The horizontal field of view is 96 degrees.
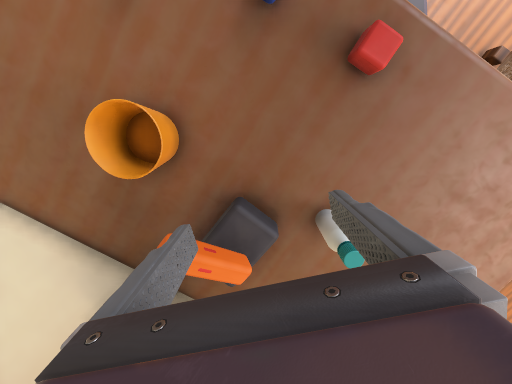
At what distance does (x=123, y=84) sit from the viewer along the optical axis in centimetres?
35.6

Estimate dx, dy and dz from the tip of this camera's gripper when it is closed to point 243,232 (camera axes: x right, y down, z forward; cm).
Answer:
(-2.3, 3.9, 17.5)

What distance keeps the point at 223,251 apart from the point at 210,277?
0.036 metres

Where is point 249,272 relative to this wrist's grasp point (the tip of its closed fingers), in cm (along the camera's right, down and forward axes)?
(-1.3, 8.8, 13.6)

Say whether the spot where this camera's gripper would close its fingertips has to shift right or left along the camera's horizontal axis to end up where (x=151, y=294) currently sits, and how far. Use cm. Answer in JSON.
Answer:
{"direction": "left", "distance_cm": 5.6}

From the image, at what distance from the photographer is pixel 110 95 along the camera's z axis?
1.183 ft

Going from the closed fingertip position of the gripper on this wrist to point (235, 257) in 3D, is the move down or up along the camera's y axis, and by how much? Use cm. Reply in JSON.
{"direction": "down", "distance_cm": 6.6}

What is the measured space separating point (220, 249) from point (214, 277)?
0.036 metres

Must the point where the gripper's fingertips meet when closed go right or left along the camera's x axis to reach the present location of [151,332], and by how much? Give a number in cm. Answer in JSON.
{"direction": "left", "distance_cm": 3.3}

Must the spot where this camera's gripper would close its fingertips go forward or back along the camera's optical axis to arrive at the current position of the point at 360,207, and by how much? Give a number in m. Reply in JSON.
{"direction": "back", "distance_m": 0.050}

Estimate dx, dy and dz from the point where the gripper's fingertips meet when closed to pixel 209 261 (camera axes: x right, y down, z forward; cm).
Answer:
(-6.0, 6.0, 9.4)

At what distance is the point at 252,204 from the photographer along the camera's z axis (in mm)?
404

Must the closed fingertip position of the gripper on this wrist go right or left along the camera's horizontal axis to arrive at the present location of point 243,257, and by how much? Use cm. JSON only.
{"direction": "left", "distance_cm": 2.2}

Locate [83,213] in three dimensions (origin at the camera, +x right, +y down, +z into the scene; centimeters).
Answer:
(-31.1, 3.9, 41.6)

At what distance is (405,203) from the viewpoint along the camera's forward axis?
15.62 inches

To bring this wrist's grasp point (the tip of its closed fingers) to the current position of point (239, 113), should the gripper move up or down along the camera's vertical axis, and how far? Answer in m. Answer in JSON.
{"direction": "up", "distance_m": 0.147}

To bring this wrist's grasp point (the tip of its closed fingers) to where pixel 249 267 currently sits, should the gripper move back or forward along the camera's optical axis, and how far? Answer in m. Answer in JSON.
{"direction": "forward", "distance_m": 0.138}

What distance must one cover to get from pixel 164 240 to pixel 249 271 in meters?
0.123

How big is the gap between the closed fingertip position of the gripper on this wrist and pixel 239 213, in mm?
169

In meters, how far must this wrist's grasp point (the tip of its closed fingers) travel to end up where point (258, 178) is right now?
0.212
